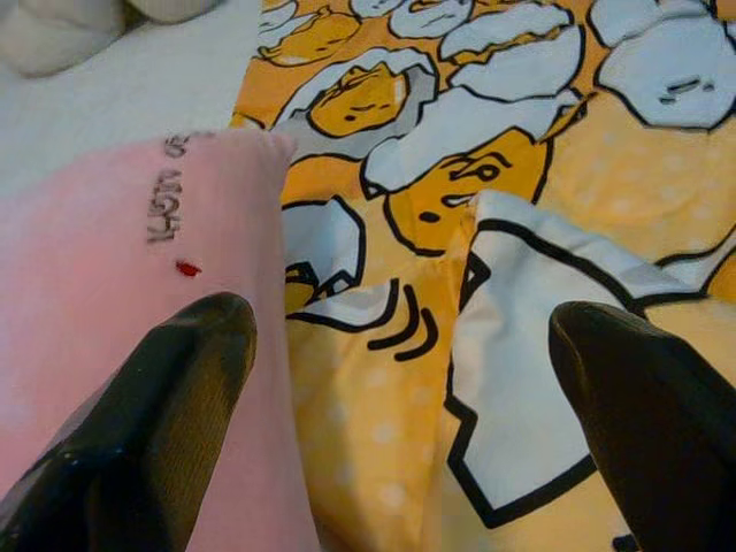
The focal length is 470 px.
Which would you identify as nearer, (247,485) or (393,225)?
(247,485)

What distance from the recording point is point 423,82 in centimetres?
46.8

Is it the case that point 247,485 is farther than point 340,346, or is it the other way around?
point 340,346

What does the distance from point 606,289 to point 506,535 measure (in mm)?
106

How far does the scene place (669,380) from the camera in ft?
0.222

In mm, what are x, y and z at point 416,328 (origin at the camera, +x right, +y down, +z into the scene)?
(27, 31, 257)

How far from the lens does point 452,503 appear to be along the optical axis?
0.177 metres

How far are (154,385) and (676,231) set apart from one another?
297mm

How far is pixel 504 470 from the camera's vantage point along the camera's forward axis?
173mm

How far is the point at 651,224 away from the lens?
10.97 inches

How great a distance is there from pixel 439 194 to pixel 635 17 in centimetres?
27.4

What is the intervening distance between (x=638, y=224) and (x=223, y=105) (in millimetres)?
477

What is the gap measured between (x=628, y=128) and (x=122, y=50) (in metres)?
0.862

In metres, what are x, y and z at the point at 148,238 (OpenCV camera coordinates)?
(-0.093, -0.014, 0.198)

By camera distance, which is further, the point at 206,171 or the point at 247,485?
the point at 206,171

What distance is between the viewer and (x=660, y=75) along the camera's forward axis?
1.192 ft

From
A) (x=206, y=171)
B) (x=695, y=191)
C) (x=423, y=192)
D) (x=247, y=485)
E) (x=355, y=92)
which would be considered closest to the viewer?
(x=247, y=485)

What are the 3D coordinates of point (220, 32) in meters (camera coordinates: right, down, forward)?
(-0.240, -0.387, 0.751)

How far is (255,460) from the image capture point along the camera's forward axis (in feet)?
0.525

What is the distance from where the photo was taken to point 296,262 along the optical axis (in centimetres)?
34.1

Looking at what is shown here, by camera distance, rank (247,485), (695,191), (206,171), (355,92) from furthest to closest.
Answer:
(355,92), (695,191), (206,171), (247,485)

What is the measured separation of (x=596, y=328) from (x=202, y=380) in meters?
0.070

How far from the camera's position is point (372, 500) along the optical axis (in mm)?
202
